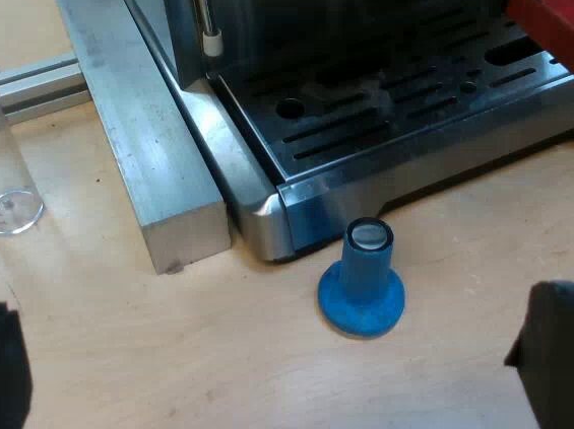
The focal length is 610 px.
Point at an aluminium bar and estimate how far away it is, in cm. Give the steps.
Position in the image: (142, 135)
Edges: (97, 110), (165, 85)
Span in pixels = √((165 - 97)² + (110 - 85)²) = 72 px
Physical span ≈ 5.0 cm
Depth = focal length × physical span / span in pixels = 610 × 5.0 / 72 = 42.4 cm
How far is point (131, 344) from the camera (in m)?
0.366
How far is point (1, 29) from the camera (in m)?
0.574
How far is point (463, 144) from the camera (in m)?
0.383
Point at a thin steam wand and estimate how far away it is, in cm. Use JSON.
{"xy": [208, 13], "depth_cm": 38.6}
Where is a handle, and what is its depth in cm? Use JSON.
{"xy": [546, 11], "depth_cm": 22.6}
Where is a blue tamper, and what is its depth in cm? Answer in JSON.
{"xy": [363, 279], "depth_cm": 33.0}
